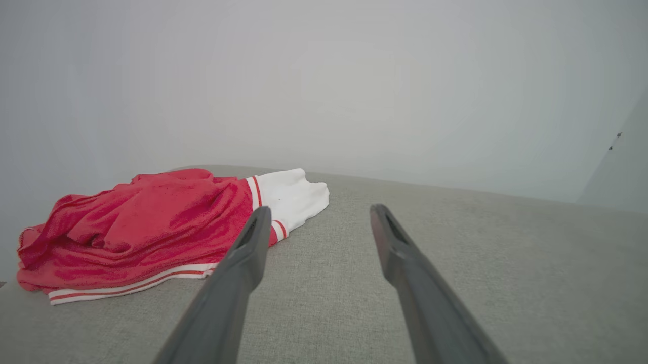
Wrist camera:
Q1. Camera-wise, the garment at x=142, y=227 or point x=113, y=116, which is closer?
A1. the garment at x=142, y=227

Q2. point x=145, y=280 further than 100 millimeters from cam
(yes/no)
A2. yes

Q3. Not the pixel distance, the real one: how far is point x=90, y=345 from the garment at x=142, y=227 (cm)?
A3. roughly 10.3 centimeters

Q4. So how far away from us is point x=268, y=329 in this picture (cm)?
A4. roughly 21.0 centimeters

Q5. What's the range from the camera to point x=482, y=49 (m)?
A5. roughly 0.515 meters

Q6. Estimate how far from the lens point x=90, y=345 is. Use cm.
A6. roughly 19.2 centimeters

